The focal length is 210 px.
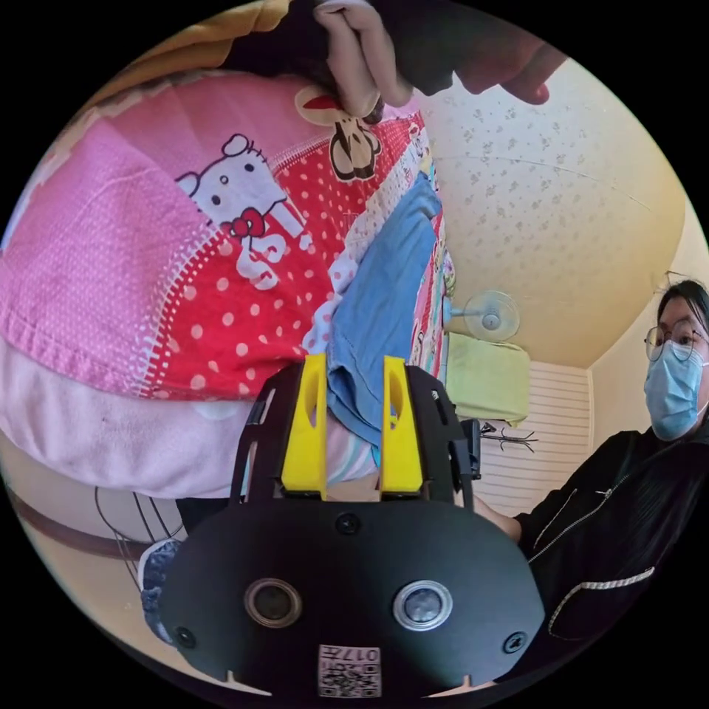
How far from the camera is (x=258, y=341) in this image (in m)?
0.131

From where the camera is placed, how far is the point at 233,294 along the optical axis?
0.110m

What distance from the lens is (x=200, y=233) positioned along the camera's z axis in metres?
0.077

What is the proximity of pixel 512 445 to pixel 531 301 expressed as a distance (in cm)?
152.9

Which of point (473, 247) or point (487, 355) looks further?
point (487, 355)

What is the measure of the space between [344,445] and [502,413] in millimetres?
2314

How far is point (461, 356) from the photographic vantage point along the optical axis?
214.8cm

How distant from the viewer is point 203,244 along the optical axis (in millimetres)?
81

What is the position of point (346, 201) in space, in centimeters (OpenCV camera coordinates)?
(-1.3, -19.4, 20.9)

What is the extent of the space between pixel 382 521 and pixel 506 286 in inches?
77.25

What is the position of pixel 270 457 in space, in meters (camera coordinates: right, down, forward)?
(-0.031, 0.035, 0.068)

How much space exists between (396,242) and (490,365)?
2220 millimetres

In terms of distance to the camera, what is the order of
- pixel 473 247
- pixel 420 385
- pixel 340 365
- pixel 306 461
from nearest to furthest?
pixel 306 461 < pixel 420 385 < pixel 340 365 < pixel 473 247

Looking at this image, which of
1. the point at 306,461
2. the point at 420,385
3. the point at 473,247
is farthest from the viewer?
the point at 473,247

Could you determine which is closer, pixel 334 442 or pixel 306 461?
pixel 306 461

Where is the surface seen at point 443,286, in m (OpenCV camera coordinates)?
(0.591, -0.514, 1.302)

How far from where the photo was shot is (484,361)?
206.8 centimetres

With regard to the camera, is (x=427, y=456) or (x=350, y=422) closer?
(x=427, y=456)

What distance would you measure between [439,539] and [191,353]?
12.8 cm

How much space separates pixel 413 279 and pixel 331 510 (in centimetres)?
47.0

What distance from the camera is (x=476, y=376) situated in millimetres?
2039

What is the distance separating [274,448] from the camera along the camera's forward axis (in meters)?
0.071

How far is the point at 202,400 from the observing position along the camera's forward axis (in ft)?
0.339
